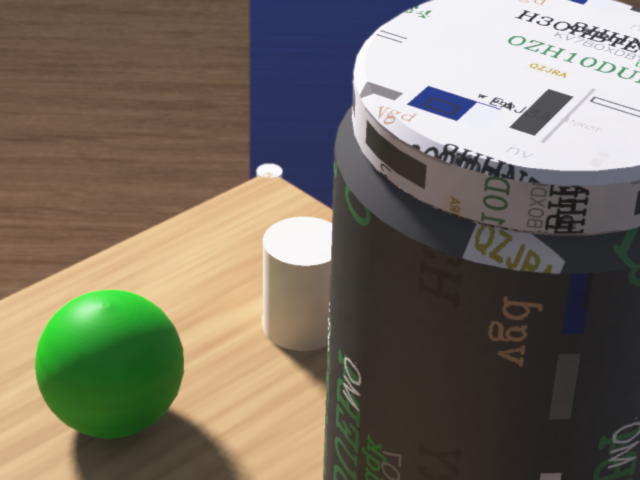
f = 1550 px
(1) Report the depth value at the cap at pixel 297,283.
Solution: 441 mm
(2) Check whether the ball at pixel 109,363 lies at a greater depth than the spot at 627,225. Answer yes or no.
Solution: Yes
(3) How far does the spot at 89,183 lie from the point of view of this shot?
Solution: 3135 mm
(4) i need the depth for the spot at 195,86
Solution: 3461 mm
